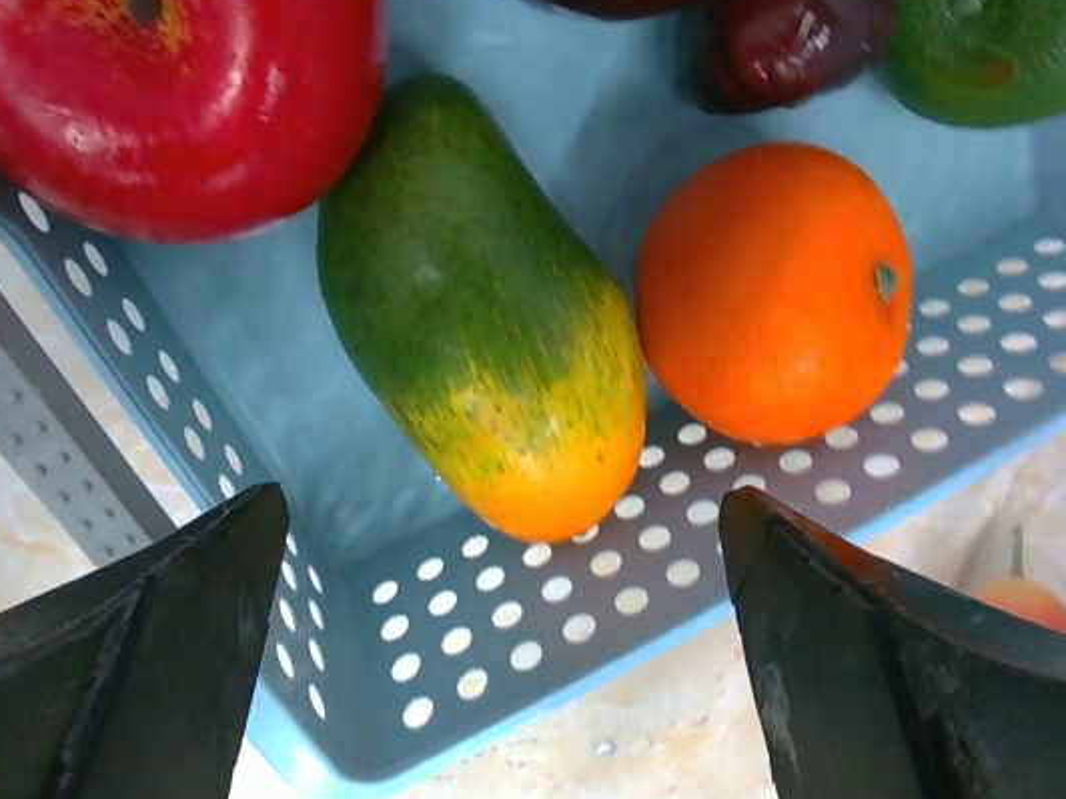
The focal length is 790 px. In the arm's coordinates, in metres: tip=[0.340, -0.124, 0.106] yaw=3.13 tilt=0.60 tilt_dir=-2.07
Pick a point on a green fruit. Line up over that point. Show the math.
Green fruit: pixel (481, 323)
Going straight down, the gripper lands at: (460, 441)
Gap right in the image ≈ 0.005 m
Gap up in the image ≈ 0.027 m
Image right, in the arm's axes = (cos(yaw), sin(yaw)) = (cos(3.13), sin(3.13)) = (-1.000, 0.012)
Image up, in the arm's axes = (-sin(yaw), cos(yaw)) = (-0.012, -1.000)
Move = gap right × image right + gap up × image up = 0.005 × (-1.000, 0.012) + 0.027 × (-0.012, -1.000) = (-0.005, -0.027) m
New position = tip + move = (0.340, -0.124) + (-0.005, -0.027) = (0.335, -0.151) m
Length of the move = √((-0.005)² + (-0.027)²) = 0.027 m
Lined up before moving (within 0.02 m)? 0.027 ≥ 0.02, so no
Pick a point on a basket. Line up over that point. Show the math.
Basket: pixel (429, 633)
Going straight down, the gripper lands at: (460, 441)
Gap right in the image ≈ -0.007 m
Gap up in the image ≈ -0.060 m
Image right, in the arm's axes = (cos(yaw), sin(yaw)) = (cos(3.13), sin(3.13)) = (-1.000, 0.012)
Image up, in the arm's axes = (-sin(yaw), cos(yaw)) = (-0.012, -1.000)
Move = gap right × image right + gap up × image up = -0.007 × (-1.000, 0.012) + (-0.060) × (-0.012, -1.000) = (0.008, 0.060) m
New position = tip + move = (0.340, -0.124) + (0.008, 0.060) = (0.348, -0.064) m
Length of the move = √(0.008² + 0.060²) = 0.061 m
Lined up before moving (within 0.02 m)? 0.061 ≥ 0.02, so no
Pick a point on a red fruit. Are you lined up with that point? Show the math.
Red fruit: pixel (201, 119)
Going straight down, the gripper lands at: (460, 441)
Gap right in the image ≈ -0.046 m
Gap up in the image ≈ 0.070 m
Image right, in the arm's axes = (cos(yaw), sin(yaw)) = (cos(3.13), sin(3.13)) = (-1.000, 0.012)
Image up, in the arm's axes = (-sin(yaw), cos(yaw)) = (-0.012, -1.000)
Move = gap right × image right + gap up × image up = -0.046 × (-1.000, 0.012) + 0.070 × (-0.012, -1.000) = (0.045, -0.071) m
New position = tip + move = (0.340, -0.124) + (0.045, -0.071) = (0.385, -0.195) m
Length of the move = √(0.045² + (-0.071)²) = 0.084 m
Lined up (within 0.02 m)? 0.084 ≥ 0.02, so no
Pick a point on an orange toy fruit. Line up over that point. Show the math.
Orange toy fruit: pixel (776, 263)
Going straight down, the gripper lands at: (460, 441)
Gap right in the image ≈ 0.073 m
Gap up in the image ≈ 0.038 m
Image right, in the arm's axes = (cos(yaw), sin(yaw)) = (cos(3.13), sin(3.13)) = (-1.000, 0.012)
Image up, in the arm's axes = (-sin(yaw), cos(yaw)) = (-0.012, -1.000)
Move = gap right × image right + gap up × image up = 0.073 × (-1.000, 0.012) + 0.038 × (-0.012, -1.000) = (-0.073, -0.037) m
New position = tip + move = (0.340, -0.124) + (-0.073, -0.037) = (0.267, -0.161) m
Length of the move = √((-0.073)² + (-0.037)²) = 0.082 m
Lined up before moving (within 0.02 m)? 0.082 ≥ 0.02, so no
